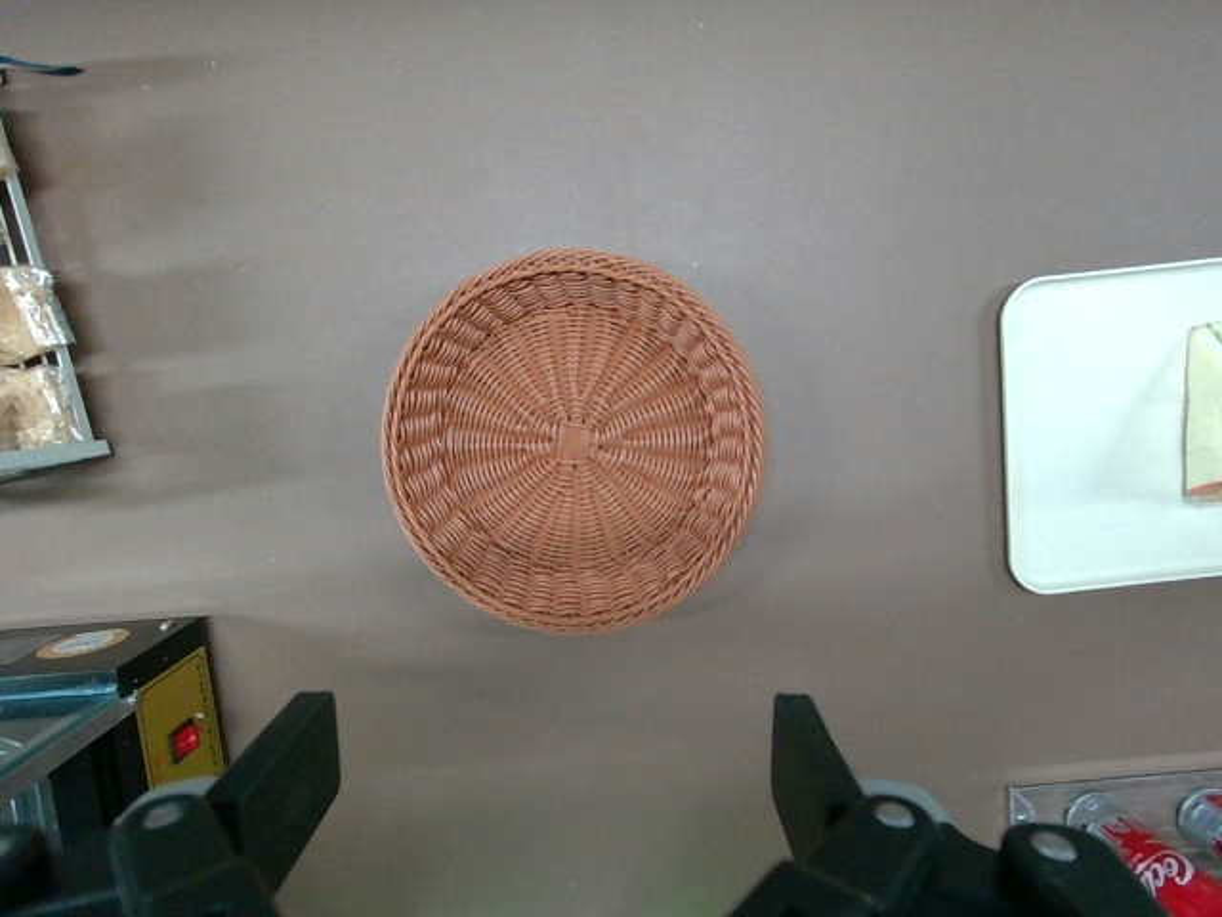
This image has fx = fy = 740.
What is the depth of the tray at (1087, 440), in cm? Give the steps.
Real span: about 26.5 cm
Opposite edges: (1109, 271), (1118, 586)
Span in pixels = sqrt((1118 - 1109)^2 + (586 - 271)^2) = 315 px
Distance = focal length * real span / span in pixels = 740 * 26.5 / 315 = 62.3 cm
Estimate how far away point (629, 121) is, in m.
0.584
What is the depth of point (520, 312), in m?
0.587
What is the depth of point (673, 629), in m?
0.641
